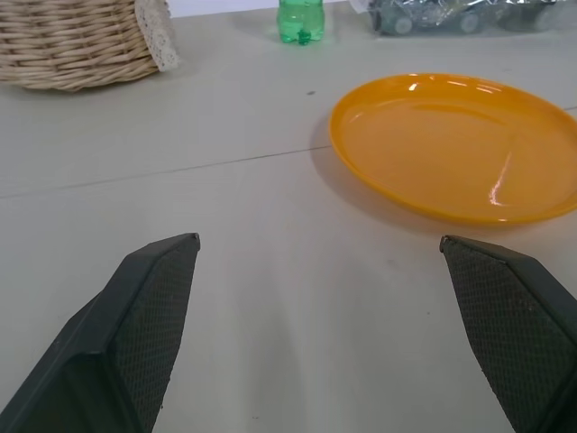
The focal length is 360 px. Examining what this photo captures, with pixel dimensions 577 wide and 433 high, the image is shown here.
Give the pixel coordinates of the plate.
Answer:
[459,143]

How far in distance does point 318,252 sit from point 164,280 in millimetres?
156

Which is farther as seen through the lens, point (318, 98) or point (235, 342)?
point (318, 98)

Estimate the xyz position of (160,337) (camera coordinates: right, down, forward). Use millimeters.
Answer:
(-26, 24, 72)

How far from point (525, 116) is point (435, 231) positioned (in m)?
0.179

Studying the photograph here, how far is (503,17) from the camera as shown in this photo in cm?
47.5

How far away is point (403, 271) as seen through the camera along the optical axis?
0.210 meters

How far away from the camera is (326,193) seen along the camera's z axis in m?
0.264

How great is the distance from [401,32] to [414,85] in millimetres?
185

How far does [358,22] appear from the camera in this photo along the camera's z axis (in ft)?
1.774

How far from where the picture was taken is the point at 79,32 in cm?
37.7

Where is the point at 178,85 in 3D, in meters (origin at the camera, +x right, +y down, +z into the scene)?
(-0.125, -0.154, 0.409)

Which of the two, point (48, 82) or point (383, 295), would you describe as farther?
point (48, 82)

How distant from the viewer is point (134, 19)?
39.4cm

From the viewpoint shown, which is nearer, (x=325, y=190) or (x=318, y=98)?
(x=325, y=190)

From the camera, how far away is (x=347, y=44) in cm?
48.4

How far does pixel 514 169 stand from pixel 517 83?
17.0cm

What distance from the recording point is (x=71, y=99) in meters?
0.395
